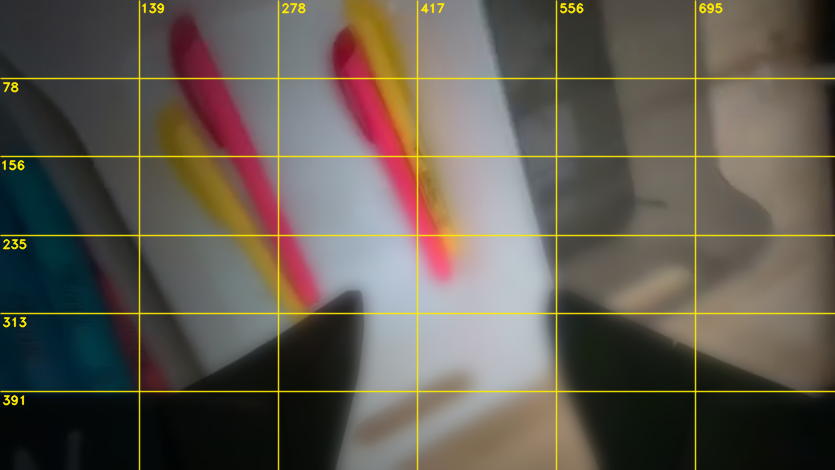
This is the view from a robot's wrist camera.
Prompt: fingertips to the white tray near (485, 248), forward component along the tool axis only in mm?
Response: 93

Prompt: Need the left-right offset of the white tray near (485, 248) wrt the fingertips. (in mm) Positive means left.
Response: -21

